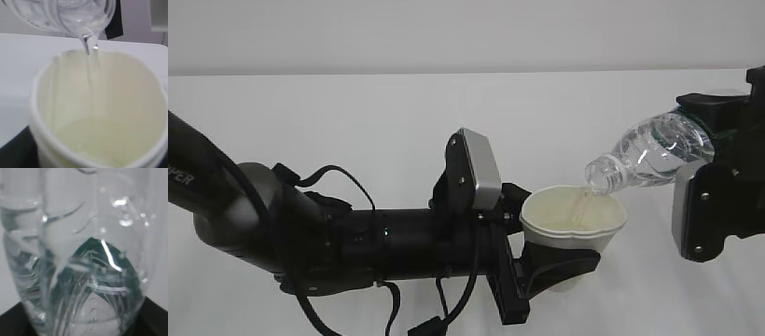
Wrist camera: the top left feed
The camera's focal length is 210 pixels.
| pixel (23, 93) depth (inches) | 13.4 |
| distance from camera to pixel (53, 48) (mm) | 501 |
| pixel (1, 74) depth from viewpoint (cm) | 39.5 |
